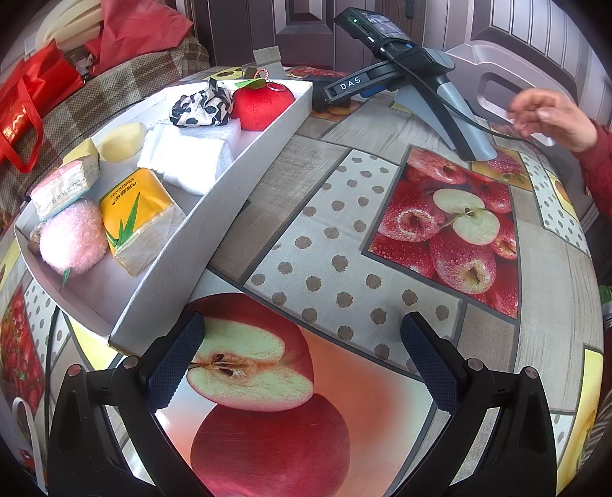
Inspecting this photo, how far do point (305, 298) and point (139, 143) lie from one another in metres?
0.252

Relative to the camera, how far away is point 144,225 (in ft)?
0.361

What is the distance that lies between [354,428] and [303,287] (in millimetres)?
78

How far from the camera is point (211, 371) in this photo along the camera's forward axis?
0.098 metres

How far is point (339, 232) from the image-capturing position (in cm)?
14.8

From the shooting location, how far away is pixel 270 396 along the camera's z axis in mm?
92

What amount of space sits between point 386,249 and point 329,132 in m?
0.149

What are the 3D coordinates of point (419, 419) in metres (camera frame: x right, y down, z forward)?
(0.056, 0.082, 0.081)

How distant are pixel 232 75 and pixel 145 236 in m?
0.449

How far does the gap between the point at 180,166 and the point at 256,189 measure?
2.36 inches

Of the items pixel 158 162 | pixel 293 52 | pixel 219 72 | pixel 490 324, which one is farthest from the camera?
pixel 293 52

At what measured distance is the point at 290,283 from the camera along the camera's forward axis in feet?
0.417

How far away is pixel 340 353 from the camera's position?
0.344ft

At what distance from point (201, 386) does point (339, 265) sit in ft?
0.328

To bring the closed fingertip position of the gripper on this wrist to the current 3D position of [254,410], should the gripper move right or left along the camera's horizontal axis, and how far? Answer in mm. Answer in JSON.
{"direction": "left", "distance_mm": 22}

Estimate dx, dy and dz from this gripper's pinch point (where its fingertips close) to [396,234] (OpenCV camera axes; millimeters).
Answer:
(62, -45, 16)

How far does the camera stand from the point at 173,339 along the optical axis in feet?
0.259

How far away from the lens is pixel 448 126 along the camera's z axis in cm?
18.2

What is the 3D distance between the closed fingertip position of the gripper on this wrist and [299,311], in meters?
0.013

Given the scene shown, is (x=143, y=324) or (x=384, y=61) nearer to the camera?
(x=143, y=324)

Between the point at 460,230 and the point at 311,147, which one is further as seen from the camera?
the point at 311,147

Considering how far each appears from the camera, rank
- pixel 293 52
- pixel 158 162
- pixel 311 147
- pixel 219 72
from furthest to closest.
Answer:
pixel 293 52
pixel 219 72
pixel 311 147
pixel 158 162

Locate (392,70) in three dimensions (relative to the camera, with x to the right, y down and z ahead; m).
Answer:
(0.080, -0.162, 0.155)

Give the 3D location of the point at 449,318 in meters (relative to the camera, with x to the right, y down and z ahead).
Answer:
(0.083, 0.039, 0.112)

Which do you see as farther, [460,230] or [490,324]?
[460,230]

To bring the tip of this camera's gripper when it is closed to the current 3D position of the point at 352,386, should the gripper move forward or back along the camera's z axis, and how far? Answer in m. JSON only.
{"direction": "back", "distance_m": 0.035}

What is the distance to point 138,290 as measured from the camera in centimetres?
7.6
